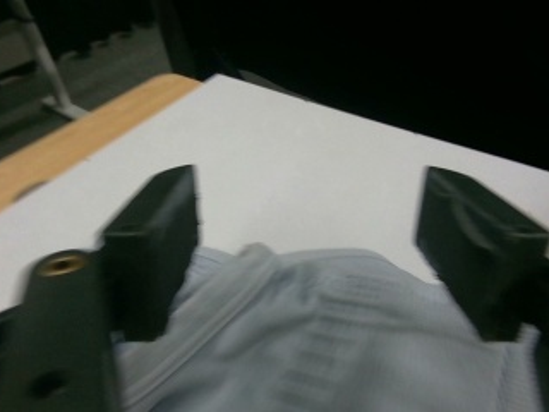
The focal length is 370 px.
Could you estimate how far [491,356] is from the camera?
20.8 centimetres

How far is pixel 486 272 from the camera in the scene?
0.074 metres

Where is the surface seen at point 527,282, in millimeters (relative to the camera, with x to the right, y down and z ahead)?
(50, 15, 72)

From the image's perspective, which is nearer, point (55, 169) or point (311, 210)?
point (311, 210)

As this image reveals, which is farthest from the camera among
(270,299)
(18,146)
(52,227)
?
(18,146)

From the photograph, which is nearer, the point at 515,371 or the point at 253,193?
the point at 515,371

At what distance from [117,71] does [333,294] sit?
2.068 meters

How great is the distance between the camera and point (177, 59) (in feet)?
4.536

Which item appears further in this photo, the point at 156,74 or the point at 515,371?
the point at 156,74

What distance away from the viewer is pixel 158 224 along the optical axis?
7.8 cm

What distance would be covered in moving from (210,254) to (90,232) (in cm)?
9.9

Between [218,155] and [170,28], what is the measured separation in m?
1.173

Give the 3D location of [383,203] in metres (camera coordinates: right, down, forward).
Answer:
(0.090, -0.002, 0.305)

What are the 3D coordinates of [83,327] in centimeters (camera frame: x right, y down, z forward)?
(-2.9, 1.9, 5.8)

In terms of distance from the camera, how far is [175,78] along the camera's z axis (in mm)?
511

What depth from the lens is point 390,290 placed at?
0.242 metres

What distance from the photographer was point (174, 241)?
0.280 ft

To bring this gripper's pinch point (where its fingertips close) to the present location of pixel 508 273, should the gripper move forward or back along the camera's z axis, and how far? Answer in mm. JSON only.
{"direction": "back", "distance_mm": 40}

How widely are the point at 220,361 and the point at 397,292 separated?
118mm

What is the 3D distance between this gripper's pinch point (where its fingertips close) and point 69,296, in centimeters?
6.8

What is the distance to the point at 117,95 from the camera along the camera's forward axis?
1.771m

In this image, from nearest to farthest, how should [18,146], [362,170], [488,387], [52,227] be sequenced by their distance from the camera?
[488,387], [52,227], [362,170], [18,146]

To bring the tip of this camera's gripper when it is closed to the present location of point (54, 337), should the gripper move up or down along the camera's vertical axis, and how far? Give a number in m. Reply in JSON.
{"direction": "down", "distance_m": 0.018}

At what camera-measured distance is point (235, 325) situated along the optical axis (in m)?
0.232

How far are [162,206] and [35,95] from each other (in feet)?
6.844

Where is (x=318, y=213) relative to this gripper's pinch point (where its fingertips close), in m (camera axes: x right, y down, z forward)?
(0.023, 0.004, 0.187)

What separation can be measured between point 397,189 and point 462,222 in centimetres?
24.3
